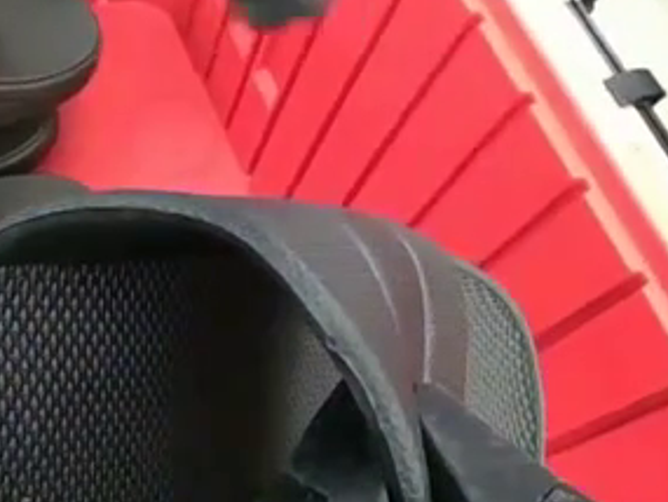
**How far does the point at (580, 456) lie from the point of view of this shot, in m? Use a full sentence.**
The distance from the camera to the point at (580, 456) is 0.245m.

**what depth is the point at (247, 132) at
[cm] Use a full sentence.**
Seen from the camera, the point at (247, 132) lies at a depth of 38.8cm.

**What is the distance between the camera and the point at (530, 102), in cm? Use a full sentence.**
Seen from the camera, the point at (530, 102) lies at a depth of 23.0cm.

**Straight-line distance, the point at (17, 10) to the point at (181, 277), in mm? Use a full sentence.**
The straight-line distance between the point at (17, 10) and the point at (181, 277) is 248mm.

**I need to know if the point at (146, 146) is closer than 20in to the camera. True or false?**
True

